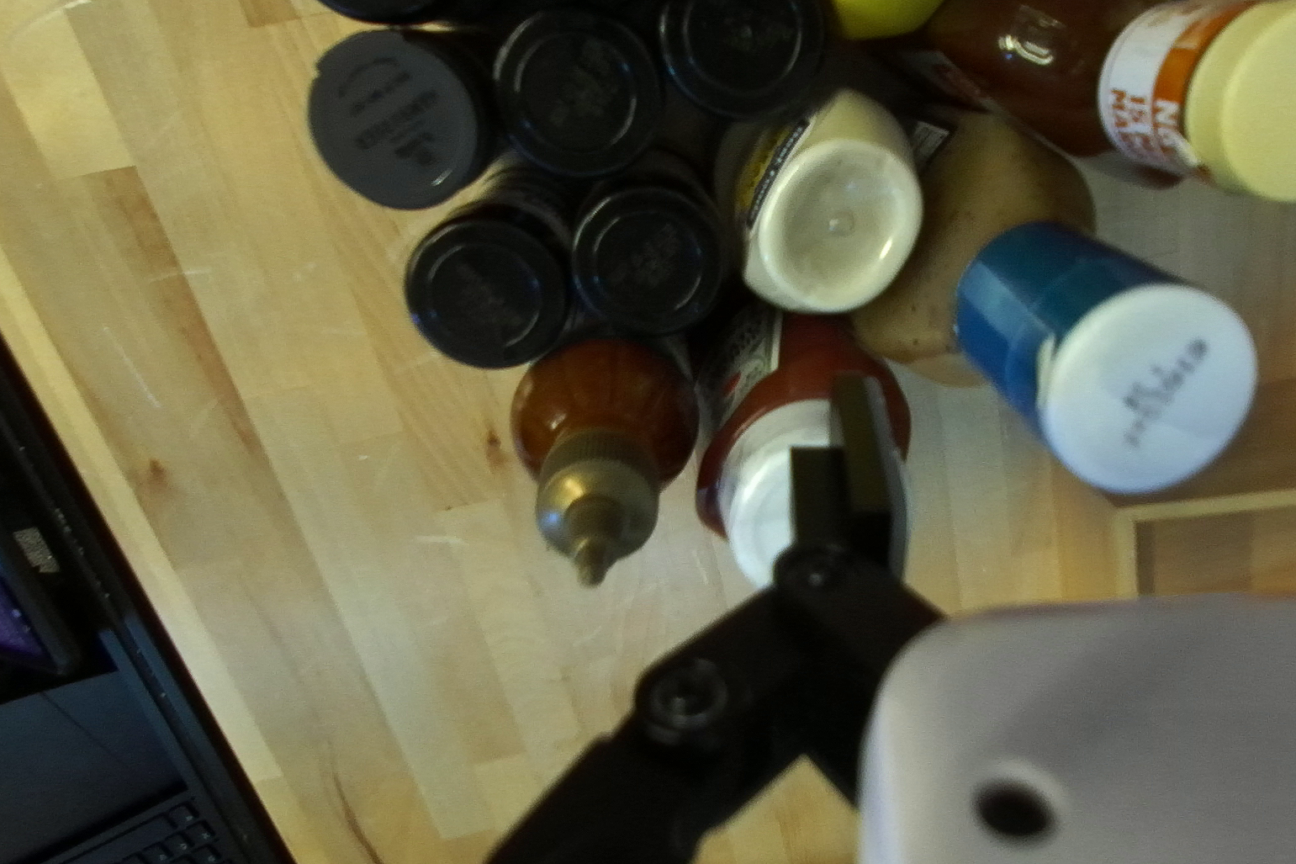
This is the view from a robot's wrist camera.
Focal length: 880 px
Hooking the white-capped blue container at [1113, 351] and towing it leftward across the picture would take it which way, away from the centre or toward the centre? Toward the centre
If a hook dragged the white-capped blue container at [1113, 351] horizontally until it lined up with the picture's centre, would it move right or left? Left
